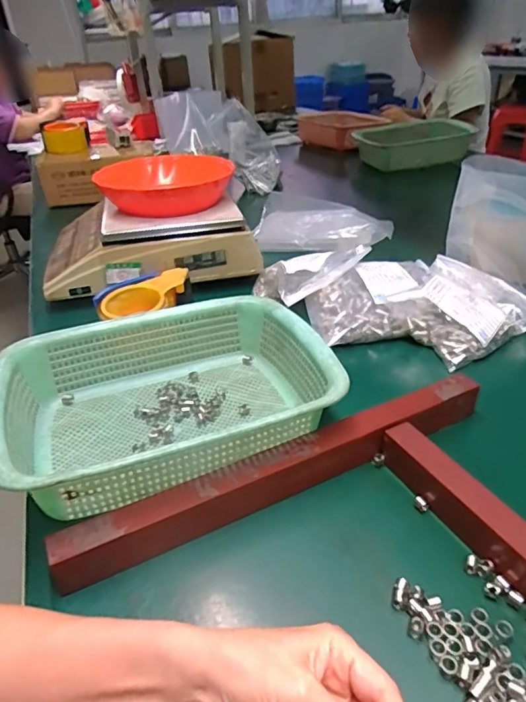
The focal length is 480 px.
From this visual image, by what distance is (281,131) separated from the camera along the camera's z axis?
5.835 ft

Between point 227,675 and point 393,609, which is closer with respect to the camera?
point 227,675

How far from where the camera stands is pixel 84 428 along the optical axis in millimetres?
479

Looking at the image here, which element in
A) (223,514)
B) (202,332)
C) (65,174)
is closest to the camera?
(223,514)

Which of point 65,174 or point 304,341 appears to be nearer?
point 304,341

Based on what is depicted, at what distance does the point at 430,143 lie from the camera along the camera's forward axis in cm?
119.3

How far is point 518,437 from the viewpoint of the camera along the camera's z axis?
0.600 meters

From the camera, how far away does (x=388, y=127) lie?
1.357 metres

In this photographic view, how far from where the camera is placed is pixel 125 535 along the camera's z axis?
1.119ft

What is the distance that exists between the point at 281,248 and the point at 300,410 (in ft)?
1.774

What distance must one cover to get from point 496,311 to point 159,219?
1.567 feet

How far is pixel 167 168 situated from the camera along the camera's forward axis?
0.833 meters

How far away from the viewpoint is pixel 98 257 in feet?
2.233

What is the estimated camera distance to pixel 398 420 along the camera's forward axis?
432 millimetres

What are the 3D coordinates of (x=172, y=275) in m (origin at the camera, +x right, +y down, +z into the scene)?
(-0.125, -0.104, 0.660)

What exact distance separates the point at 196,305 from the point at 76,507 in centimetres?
25.8

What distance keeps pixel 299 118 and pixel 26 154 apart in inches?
44.26

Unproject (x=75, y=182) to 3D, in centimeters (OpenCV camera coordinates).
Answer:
(-45.3, -40.6, 115.8)

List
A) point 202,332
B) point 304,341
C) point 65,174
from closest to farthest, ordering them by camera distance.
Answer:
point 304,341, point 202,332, point 65,174

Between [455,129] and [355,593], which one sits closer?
[355,593]

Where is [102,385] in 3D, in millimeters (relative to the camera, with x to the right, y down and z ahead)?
(-175, 38, 525)

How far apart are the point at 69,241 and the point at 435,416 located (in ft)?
2.082

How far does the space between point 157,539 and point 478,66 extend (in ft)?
5.362
